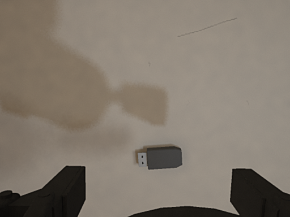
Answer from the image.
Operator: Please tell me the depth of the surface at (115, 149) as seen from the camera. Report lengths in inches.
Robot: 9.0 inches.
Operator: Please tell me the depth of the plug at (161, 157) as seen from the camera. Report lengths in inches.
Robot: 8.7 inches.
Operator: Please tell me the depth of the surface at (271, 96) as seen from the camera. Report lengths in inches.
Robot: 8.8 inches.
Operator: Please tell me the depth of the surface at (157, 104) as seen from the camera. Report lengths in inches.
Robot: 8.8 inches.
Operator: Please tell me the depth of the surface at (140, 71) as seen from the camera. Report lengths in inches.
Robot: 8.7 inches.
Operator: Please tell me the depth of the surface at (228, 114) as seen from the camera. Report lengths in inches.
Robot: 8.9 inches.
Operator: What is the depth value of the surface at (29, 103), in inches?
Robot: 8.8 inches.
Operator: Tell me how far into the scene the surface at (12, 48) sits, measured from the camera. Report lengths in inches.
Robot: 8.5 inches.
